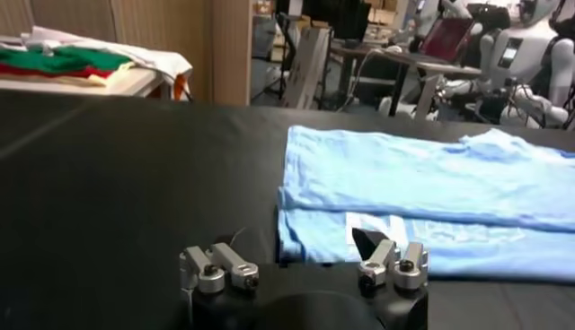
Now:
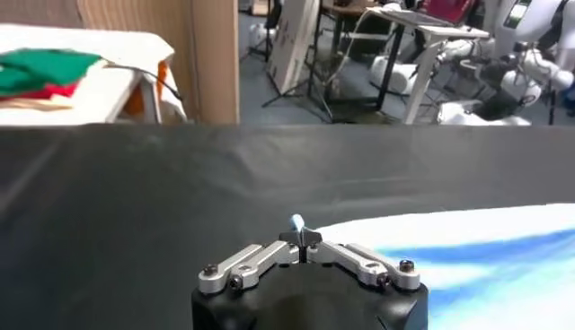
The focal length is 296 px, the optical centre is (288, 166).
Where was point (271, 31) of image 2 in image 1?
[285, 73]
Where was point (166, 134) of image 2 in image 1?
[176, 105]
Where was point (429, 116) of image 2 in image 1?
hidden
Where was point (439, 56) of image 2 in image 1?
[439, 93]
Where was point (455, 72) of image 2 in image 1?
[461, 114]
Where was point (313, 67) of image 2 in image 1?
[321, 102]
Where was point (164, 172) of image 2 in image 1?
[171, 124]
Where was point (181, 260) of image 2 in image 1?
[175, 167]
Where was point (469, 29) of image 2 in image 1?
[462, 66]
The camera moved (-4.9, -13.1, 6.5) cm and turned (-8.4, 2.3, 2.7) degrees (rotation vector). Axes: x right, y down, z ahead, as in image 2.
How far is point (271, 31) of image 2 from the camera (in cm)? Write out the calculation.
Same point in image 1: (285, 73)
Lens distortion: small
Corrected for the turn = (285, 73) rotated by (8.4, -2.3, -2.7) degrees = (267, 23)
Disparity in y = 23 - 31 = -8 px, too small to triangulate
Depth ≈ 354.2 cm
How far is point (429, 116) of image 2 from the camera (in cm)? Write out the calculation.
Same point in image 1: hidden, so can't triangulate
Depth ≈ 253.6 cm
